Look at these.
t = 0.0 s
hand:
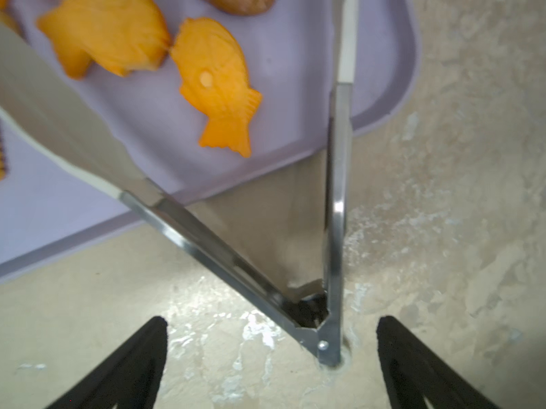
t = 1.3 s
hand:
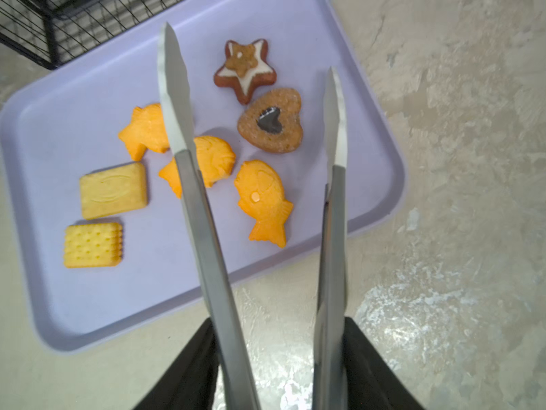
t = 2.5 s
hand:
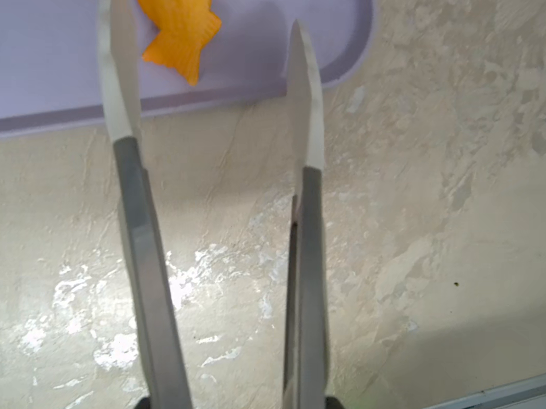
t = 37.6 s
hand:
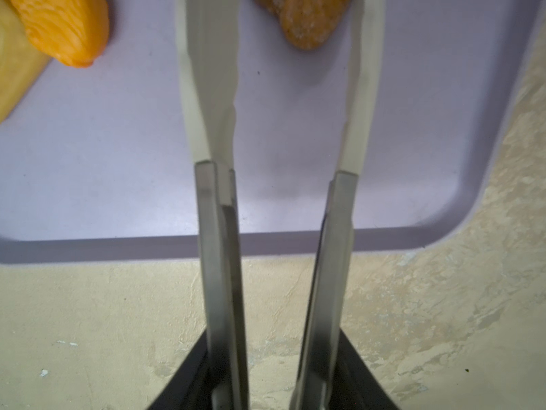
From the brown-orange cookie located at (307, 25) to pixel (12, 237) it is 8.4 in.
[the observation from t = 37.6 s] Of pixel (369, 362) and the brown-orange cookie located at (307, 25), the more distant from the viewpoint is pixel (369, 362).
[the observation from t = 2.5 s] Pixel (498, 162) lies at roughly 10.1 in from the camera.
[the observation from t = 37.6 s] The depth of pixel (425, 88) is 4.5 in.
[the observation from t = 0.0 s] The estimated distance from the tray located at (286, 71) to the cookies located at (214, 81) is 1.6 in.
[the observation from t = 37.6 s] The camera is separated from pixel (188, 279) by 6.6 in.
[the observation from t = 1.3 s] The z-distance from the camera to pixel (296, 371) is 6.7 in.
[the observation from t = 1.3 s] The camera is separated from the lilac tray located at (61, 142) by 8.9 in.
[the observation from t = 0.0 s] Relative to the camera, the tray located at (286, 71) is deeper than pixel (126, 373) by 2.3 in.
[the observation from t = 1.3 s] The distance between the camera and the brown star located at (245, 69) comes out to 7.3 in.
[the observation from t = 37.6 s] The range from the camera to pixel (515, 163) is 5.3 in.
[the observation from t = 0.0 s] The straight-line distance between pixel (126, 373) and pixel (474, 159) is 7.7 in.
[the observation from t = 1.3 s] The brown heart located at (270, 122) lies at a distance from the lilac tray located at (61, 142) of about 8.1 in.
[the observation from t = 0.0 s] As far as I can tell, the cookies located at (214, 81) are 4.4 in from the camera.
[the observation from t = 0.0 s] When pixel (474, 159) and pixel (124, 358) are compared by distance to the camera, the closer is pixel (124, 358).
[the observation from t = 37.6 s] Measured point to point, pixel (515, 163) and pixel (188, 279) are 8.6 in apart.
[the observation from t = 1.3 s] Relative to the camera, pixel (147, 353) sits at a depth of 7.5 in.
